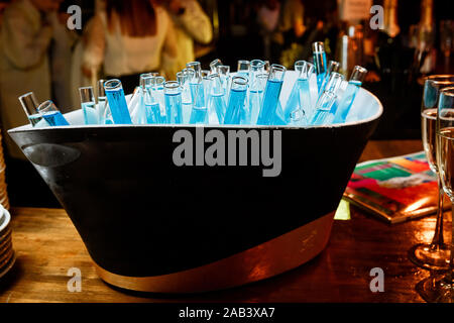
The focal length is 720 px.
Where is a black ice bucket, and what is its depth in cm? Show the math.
Pixel: (199, 197)
Edges: (60, 200), (341, 194)
Size in pixels = sqrt((341 - 60)^2 + (200 - 194)^2) = 281 px
True size ≈ 33.7 cm
Distance = focal length * true size / size in pixels = 720 * 33.7 / 281 = 86.3 cm
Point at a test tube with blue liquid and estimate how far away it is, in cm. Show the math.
Pixel: (300, 96)
Edges: (296, 124), (305, 61)
Size in pixels = sqrt((305 - 296)^2 + (124 - 61)^2) = 64 px
True size ≈ 8.4 cm
Distance = focal length * true size / size in pixels = 720 * 8.4 / 64 = 94.5 cm
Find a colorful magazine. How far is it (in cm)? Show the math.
Pixel: (395, 188)
Edges: (347, 186), (448, 199)
Size in pixels = sqrt((448 - 347)^2 + (199 - 186)^2) = 102 px
True size ≈ 16.7 cm
Distance = focal length * true size / size in pixels = 720 * 16.7 / 102 = 117.9 cm
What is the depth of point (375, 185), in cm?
119.4
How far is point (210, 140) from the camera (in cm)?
82.0
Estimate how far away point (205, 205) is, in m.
0.851
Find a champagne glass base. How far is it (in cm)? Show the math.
Pixel: (430, 256)
Edges: (409, 253), (449, 258)
Size in pixels = sqrt((449 - 409)^2 + (258 - 253)^2) = 40 px
True size ≈ 5.5 cm
Distance = focal length * true size / size in pixels = 720 * 5.5 / 40 = 99.0 cm
